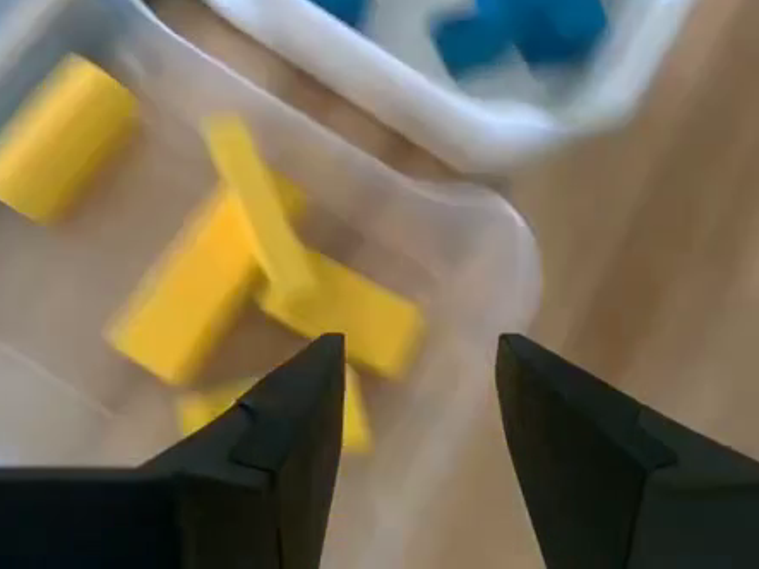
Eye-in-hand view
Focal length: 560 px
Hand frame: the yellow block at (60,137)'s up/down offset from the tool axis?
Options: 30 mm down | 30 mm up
30 mm up
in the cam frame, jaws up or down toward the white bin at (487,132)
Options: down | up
up
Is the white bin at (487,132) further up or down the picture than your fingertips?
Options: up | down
up
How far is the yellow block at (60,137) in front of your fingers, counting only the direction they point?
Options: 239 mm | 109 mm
109 mm
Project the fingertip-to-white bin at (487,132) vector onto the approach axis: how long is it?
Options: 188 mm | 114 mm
114 mm
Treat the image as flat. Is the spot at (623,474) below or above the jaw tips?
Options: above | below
below
